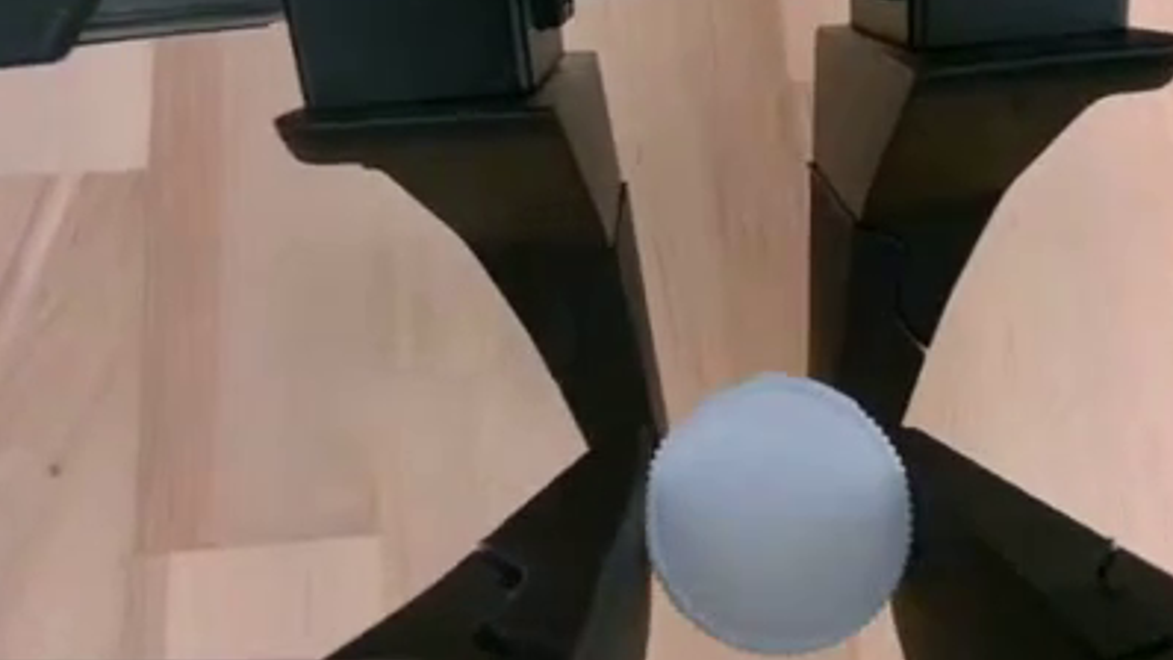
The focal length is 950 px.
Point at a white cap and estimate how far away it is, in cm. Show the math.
Location: (773, 475)
Endpoints: (778, 375), (778, 652)
Size in pixels = 652 - 375 = 277 px
Real size ≈ 2.7 cm
Distance from the camera = focal length · real size / size in pixels = 950 · 2.7 / 277 = 9.3 cm
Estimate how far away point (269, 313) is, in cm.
19.5
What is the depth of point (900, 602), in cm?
9.6
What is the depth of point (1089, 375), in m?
0.210
